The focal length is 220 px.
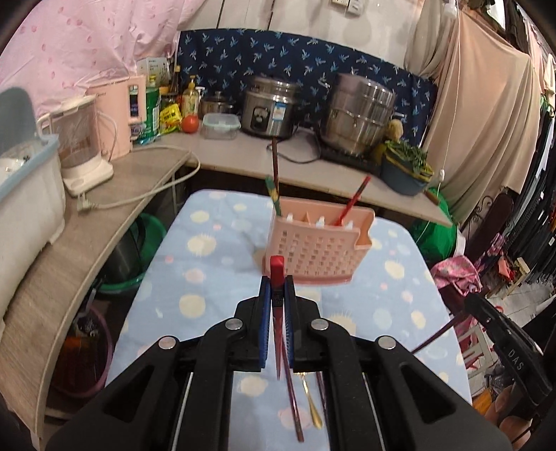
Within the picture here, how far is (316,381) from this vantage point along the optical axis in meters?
0.27

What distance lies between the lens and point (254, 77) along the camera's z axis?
0.75m

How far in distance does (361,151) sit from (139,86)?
0.83m

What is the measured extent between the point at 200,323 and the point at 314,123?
3.739 ft

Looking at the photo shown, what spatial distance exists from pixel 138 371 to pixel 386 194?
0.85 metres

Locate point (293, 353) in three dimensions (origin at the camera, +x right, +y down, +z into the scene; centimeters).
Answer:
(0.5, 4.3, 6.5)

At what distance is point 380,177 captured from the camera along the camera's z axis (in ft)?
2.80

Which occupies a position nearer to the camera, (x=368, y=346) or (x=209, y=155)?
(x=368, y=346)

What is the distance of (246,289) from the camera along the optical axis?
37.8cm

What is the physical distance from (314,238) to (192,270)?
232mm

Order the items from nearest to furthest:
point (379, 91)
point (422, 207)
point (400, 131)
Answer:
point (379, 91)
point (422, 207)
point (400, 131)

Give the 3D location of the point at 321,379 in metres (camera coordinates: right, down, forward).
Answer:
(0.067, 0.235, 0.267)

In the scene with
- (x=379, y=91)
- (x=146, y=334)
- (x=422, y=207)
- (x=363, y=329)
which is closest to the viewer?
(x=146, y=334)

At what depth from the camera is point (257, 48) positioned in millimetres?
822

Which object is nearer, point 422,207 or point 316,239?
point 316,239

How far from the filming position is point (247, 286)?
0.38m

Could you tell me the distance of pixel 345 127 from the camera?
0.75 meters

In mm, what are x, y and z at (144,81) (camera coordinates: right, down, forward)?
(-385, -416, 435)

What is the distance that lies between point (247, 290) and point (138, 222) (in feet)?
1.54

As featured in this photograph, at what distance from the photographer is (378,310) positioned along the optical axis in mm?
381

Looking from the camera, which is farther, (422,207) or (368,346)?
(422,207)

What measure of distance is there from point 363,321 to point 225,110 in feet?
3.35

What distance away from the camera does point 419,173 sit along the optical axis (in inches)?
26.66
